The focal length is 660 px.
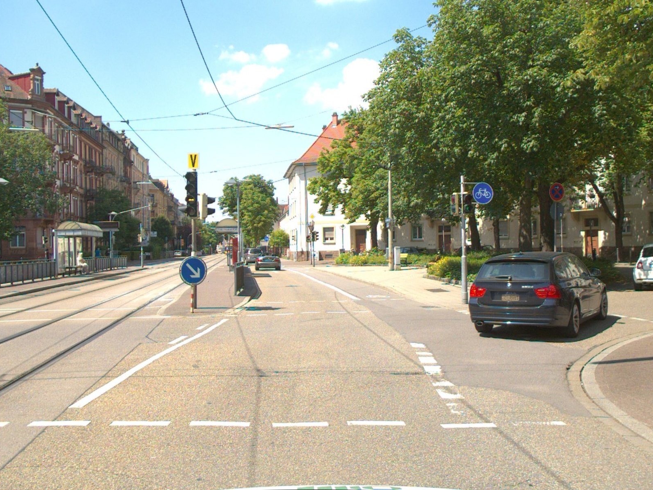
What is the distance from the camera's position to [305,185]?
72.1 metres

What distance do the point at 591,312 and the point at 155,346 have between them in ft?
25.7

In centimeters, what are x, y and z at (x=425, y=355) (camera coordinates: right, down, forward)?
(142, 152, 957)

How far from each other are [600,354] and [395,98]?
17013 mm

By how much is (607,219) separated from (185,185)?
149ft

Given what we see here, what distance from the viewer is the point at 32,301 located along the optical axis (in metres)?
20.7

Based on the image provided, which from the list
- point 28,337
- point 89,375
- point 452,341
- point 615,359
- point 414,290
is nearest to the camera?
point 89,375

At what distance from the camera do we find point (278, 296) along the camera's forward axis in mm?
22463

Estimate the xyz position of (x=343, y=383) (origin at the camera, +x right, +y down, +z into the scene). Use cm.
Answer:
(20, 153, 769)

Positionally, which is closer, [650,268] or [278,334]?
[278,334]

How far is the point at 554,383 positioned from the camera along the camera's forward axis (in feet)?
25.3

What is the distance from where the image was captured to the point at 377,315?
15511mm

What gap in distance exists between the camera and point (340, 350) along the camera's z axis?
10049 millimetres

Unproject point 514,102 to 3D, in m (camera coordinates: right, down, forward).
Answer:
(6.18, -4.46, 21.73)

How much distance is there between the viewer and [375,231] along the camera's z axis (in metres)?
65.9

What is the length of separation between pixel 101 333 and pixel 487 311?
7.09 metres

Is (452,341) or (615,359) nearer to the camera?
(615,359)

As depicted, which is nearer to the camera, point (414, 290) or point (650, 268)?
point (650, 268)

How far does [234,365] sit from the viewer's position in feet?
28.8

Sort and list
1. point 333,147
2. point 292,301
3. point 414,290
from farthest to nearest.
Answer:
point 333,147 → point 414,290 → point 292,301

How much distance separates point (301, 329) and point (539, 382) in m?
5.78

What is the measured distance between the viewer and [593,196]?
53393 mm

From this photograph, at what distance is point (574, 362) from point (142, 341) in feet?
22.4
